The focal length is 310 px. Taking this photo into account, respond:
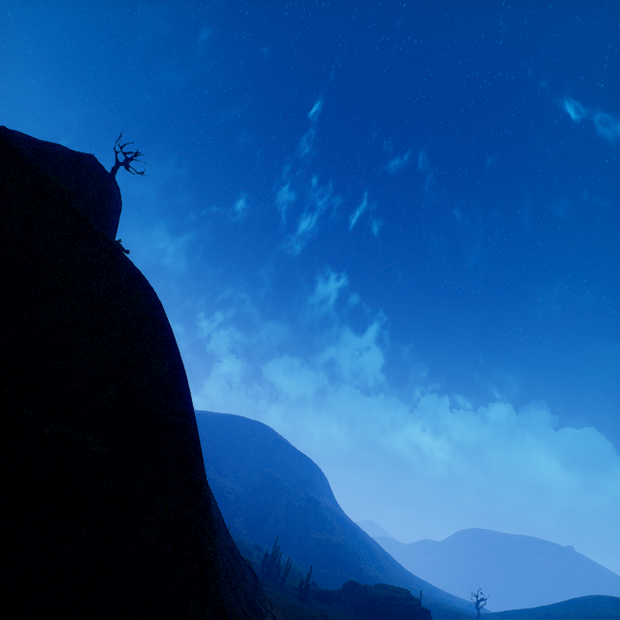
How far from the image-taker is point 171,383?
11675 millimetres

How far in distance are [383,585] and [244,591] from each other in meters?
45.2

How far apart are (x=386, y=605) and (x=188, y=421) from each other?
5434 centimetres

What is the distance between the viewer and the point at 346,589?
5052cm

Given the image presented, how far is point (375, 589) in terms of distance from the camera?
160ft

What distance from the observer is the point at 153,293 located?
1338 centimetres

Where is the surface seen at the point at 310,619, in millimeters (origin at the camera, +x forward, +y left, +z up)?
(30800, -165, -30776)

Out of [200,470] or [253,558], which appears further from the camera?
[253,558]

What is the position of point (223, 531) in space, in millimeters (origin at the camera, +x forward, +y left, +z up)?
(21376, 5893, -15260)

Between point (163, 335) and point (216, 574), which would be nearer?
point (216, 574)

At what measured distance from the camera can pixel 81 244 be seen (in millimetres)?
11948

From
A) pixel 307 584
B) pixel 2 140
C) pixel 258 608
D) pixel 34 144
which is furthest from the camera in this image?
pixel 307 584

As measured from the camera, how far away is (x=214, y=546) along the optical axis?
31.3ft

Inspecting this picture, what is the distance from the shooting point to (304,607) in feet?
119

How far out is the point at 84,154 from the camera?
1998cm

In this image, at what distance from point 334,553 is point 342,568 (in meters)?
3.66

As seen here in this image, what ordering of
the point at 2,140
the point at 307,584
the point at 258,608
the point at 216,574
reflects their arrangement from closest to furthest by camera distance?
the point at 216,574
the point at 2,140
the point at 258,608
the point at 307,584

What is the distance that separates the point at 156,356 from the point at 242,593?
16613mm

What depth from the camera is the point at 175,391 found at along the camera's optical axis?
11.5 m

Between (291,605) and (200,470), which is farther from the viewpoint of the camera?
(291,605)

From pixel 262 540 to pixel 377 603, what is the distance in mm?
41596

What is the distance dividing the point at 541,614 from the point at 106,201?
392 feet

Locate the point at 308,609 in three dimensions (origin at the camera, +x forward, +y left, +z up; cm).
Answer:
(3599, 15, -3483)
